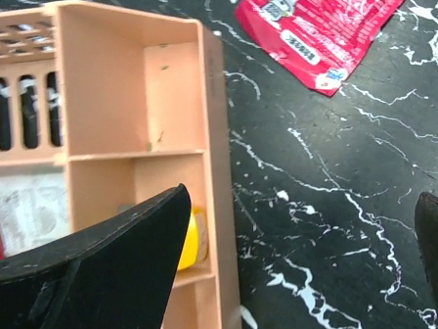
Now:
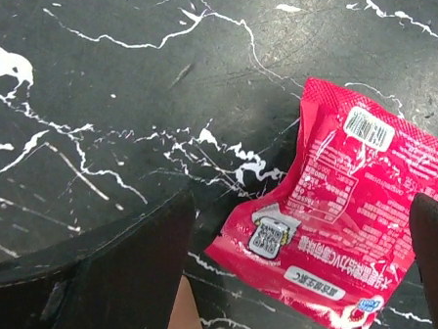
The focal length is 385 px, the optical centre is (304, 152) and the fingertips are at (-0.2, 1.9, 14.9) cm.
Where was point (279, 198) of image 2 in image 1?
out of view
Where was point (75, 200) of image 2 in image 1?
out of view
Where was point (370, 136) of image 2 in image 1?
out of view
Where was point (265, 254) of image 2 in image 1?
[271, 17]
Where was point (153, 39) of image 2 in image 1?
out of view
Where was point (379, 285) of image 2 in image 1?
[344, 60]
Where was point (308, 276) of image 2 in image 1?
[296, 40]
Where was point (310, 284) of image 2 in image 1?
[297, 46]
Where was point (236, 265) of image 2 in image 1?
[251, 23]
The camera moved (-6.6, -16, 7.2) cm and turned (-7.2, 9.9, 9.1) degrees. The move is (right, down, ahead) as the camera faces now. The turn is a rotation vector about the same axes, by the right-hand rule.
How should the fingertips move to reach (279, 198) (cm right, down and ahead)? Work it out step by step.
Match in image 1: out of view, so can't triangulate
Depth ≈ 16.3 cm
Right of the camera = (x - centre x) · depth / focal length = (279 - 304) · 16.3 / 385 = -1.1 cm
Down from the camera = (y - centre y) · depth / focal length = (198 - 152) · 16.3 / 385 = 1.9 cm
From the fingertips = (right, down, depth) - fingertips = (-1.1, 1.9, 16.3) - (-0.2, 1.9, 14.9) = (-0.9, 0.0, 1.4) cm
Is that point where the fingertips would close? maybe
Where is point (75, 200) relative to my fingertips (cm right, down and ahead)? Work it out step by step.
Match in image 1: out of view, so can't triangulate
Depth ≈ 17.2 cm
Right of the camera ≈ -10.4 cm
Down from the camera ≈ 2.2 cm
From the fingertips = (right, down, depth) - fingertips = (-10.4, 2.2, 17.2) - (-0.2, 1.9, 14.9) = (-10.2, 0.3, 2.3) cm
Is that point where the fingertips would close? no
